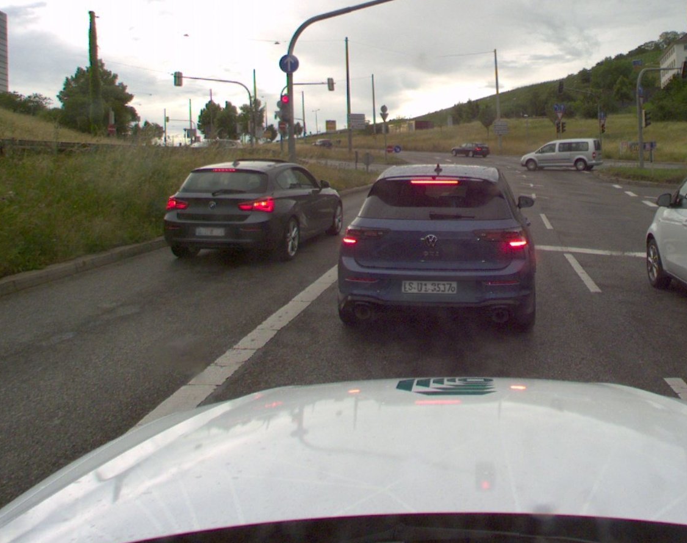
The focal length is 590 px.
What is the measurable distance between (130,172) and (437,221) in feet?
27.2

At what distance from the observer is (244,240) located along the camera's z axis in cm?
832

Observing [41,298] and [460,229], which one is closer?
[460,229]

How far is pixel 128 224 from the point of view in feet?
33.4

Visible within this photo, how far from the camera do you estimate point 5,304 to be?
22.5 ft

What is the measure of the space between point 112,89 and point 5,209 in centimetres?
7150

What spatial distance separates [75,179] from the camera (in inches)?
380

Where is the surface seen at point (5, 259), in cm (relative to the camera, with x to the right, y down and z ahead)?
(-386, -22, 773)

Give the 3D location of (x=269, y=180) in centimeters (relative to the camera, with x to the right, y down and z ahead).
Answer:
(-100, -129, 857)

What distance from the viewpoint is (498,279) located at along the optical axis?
468 cm

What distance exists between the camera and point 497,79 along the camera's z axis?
6299cm

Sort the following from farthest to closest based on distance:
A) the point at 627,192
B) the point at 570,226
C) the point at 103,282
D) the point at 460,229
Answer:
the point at 627,192, the point at 570,226, the point at 103,282, the point at 460,229

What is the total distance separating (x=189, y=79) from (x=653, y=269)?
3984 centimetres

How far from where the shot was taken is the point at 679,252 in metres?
5.68

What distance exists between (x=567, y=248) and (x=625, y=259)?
1148 mm

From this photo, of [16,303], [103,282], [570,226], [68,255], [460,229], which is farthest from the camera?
[570,226]

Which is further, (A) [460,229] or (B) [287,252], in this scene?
(B) [287,252]

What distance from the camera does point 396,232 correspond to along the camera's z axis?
484 cm

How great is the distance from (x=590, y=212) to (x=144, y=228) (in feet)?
34.3

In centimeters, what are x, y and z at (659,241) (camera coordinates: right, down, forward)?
(361, -29, 635)

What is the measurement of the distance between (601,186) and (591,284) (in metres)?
17.4

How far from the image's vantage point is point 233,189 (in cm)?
840
